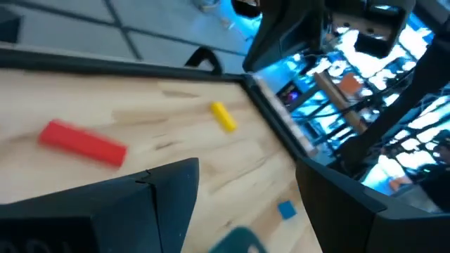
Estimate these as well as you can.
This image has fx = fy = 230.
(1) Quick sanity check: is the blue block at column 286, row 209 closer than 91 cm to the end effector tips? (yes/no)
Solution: Yes.
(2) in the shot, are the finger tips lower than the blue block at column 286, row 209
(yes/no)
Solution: No.
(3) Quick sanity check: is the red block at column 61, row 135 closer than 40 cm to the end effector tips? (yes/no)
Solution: Yes.
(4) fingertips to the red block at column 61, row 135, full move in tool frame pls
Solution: Left: 20.1 cm / down: 4.1 cm / forward: 14.3 cm.
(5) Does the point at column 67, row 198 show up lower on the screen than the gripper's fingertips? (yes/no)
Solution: Yes.
